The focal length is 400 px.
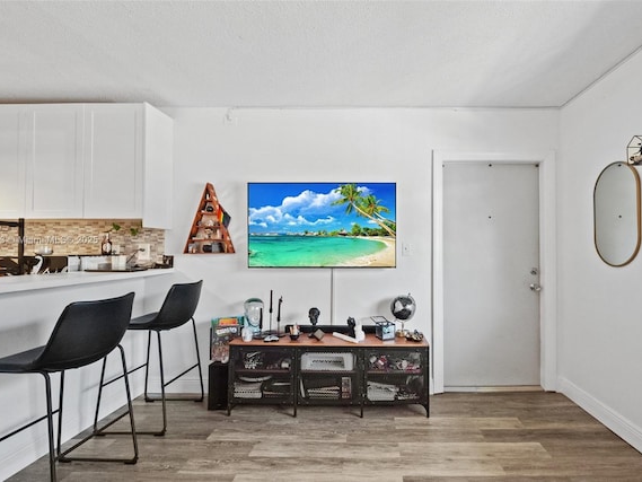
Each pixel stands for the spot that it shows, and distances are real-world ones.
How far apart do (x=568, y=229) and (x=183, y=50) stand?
318 centimetres

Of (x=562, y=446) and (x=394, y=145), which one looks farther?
(x=394, y=145)

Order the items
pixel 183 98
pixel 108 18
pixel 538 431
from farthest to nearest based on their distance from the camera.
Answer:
pixel 183 98
pixel 538 431
pixel 108 18

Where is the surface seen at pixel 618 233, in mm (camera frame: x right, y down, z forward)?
(1945, -52, 2629)

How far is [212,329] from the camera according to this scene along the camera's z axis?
3244 millimetres

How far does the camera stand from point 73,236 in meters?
3.44

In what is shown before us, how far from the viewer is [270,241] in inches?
131

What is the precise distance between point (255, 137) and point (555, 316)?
2971 mm

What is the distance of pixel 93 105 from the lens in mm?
3093

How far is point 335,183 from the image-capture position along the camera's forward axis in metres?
3.33

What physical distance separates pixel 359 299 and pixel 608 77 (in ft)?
7.89

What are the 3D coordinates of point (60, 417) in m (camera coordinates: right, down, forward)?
(-1.50, 1.01, 2.26)

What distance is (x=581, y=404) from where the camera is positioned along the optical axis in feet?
10.0

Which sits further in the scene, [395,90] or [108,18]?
[395,90]

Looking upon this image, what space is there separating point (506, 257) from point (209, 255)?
2.58m

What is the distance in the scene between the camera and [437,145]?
11.2ft

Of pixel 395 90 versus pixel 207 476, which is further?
pixel 395 90

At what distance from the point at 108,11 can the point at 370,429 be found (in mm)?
2931

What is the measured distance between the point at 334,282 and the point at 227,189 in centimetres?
123

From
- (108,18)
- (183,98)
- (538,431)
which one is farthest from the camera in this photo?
(183,98)

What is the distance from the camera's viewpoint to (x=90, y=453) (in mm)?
2371

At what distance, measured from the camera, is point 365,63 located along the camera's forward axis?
2632 millimetres

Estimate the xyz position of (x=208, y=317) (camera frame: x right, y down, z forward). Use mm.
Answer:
(-972, 661, 3409)
